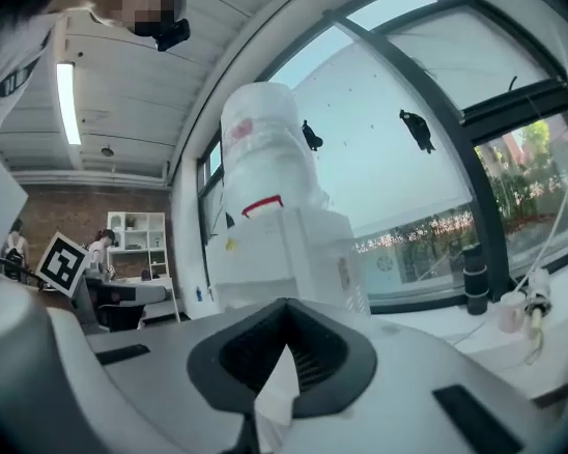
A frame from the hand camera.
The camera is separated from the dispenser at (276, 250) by 8.8 inches.
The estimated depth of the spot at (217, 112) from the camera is 65.1 inches.
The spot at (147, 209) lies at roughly 102.2 inches from the camera.
